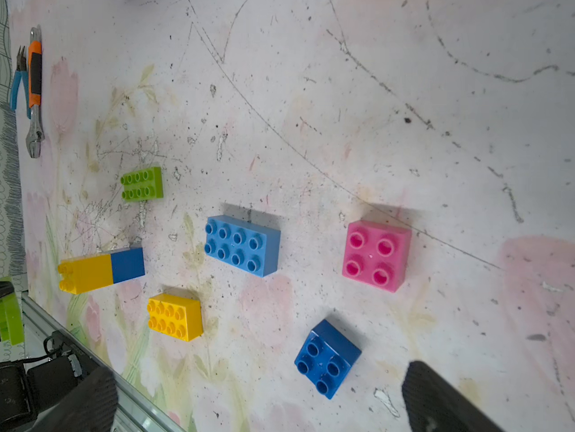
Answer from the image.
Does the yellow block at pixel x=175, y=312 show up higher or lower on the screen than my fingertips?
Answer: Higher
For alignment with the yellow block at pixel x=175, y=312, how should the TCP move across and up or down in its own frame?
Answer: Left 82 millimeters / down 128 millimeters
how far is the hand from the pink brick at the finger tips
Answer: Around 105 millimeters
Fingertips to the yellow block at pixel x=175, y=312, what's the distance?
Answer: Around 220 millimeters
